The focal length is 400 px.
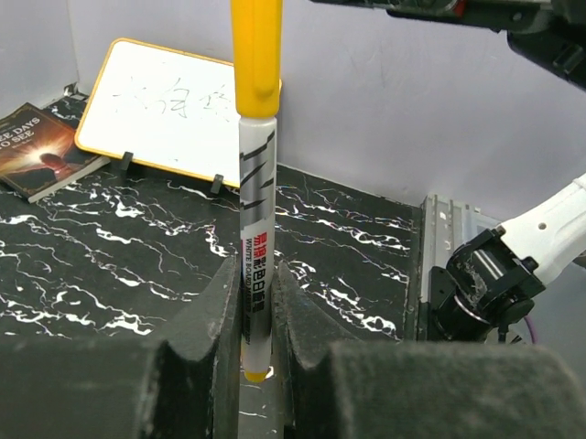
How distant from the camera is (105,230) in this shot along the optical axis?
521mm

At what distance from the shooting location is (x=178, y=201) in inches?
23.46

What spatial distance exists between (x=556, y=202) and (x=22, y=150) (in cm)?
71.8

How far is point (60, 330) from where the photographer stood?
15.98 inches

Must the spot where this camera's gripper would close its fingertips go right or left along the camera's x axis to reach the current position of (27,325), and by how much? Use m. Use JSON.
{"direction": "left", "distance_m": 0.273}

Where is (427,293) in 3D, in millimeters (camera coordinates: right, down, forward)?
(184, 102, 561)

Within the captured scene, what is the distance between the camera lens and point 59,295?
0.435m

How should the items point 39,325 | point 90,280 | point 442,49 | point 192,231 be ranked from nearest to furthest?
point 39,325 < point 90,280 < point 192,231 < point 442,49

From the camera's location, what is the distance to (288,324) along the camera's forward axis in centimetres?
8.7

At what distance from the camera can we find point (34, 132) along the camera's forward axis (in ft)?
2.047

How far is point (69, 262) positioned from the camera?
1.547ft

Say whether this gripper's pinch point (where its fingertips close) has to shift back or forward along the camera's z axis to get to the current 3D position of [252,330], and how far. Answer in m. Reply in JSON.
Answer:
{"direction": "back", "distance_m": 0.027}

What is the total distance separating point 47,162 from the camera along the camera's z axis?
58.2cm

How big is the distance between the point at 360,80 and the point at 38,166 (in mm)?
518

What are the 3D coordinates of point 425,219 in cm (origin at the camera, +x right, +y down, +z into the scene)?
(22.4, 0.1, 69.4)

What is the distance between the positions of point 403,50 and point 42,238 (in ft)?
1.880

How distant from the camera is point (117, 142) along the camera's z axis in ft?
1.991

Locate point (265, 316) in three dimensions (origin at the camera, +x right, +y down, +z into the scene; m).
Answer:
(-0.009, 0.030, 0.122)

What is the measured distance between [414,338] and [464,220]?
0.295m

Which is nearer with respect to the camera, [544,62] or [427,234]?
[544,62]

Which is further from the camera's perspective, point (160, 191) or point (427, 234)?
point (427, 234)

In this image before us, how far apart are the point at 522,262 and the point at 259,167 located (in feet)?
1.308

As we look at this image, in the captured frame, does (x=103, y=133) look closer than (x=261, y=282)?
No

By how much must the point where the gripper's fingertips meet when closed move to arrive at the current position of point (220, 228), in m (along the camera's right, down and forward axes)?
(-0.093, -0.007, 0.424)

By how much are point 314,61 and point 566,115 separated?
381mm

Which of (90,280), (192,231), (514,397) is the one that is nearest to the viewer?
(514,397)

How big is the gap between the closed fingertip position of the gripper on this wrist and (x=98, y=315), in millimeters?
358
